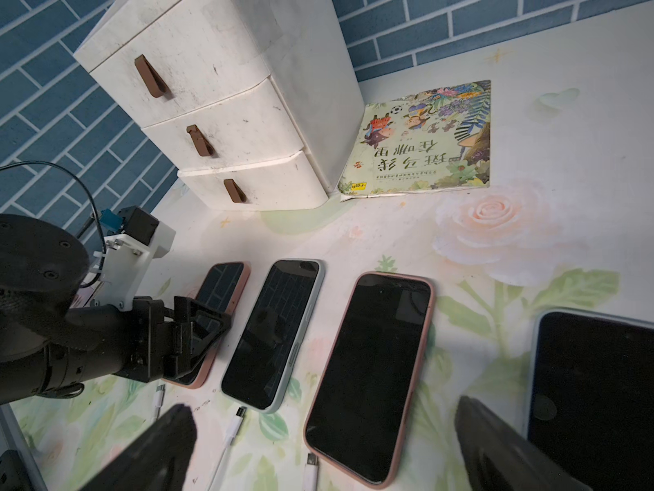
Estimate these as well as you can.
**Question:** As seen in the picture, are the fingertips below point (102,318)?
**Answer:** Yes.

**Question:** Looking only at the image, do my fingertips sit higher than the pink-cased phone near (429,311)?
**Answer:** No.

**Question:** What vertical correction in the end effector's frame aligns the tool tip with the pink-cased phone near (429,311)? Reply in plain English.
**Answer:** Move the gripper 54 mm down.

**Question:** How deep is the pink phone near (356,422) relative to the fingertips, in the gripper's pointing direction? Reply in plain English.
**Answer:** 72 mm more.

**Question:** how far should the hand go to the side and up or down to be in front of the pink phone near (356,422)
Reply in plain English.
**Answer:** Correction is 28 mm right and 111 mm down.

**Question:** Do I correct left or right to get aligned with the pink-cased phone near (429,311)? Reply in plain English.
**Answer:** The pink-cased phone near (429,311)? right.

